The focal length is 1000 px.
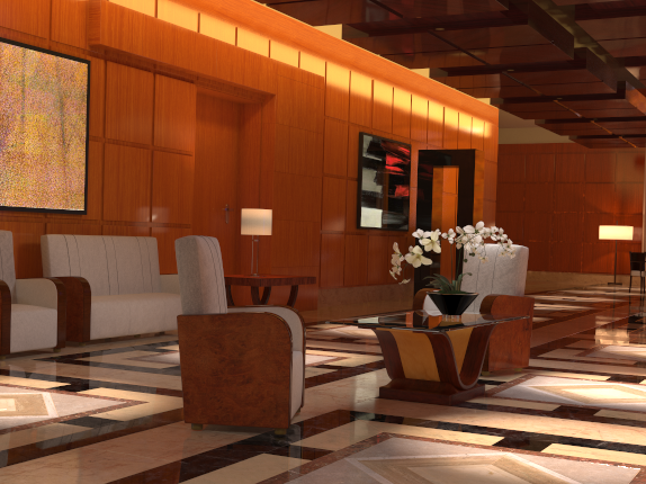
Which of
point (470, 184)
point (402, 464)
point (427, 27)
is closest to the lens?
point (402, 464)

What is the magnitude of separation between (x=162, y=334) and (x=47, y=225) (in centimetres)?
153

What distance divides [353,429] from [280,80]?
7.99m

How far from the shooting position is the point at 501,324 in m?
7.37

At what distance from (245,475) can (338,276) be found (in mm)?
10478

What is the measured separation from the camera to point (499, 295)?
7.35 metres

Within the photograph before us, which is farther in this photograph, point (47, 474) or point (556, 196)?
point (556, 196)

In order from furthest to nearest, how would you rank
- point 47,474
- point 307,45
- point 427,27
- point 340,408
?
1. point 307,45
2. point 427,27
3. point 340,408
4. point 47,474

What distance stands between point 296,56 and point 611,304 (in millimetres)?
7409

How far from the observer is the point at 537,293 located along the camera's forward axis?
20225 millimetres

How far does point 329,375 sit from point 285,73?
631 cm

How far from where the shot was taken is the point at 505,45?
11.8 m

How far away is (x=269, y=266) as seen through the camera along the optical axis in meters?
12.4

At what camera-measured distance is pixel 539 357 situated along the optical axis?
8676 millimetres

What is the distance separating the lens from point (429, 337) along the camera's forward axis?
19.4 feet

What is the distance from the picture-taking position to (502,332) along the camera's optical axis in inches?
291

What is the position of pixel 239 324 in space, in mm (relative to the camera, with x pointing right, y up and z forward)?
(-408, -402, 4829)

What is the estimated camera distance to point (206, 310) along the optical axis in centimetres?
497

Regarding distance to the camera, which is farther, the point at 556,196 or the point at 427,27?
the point at 556,196

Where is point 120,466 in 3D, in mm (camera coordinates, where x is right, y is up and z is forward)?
(-838, -931, 4089)

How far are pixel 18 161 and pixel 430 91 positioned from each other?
10.4 m

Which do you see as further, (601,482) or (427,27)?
(427,27)

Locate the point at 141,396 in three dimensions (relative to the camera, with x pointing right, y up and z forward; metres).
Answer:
(-1.08, -0.92, 5.87)
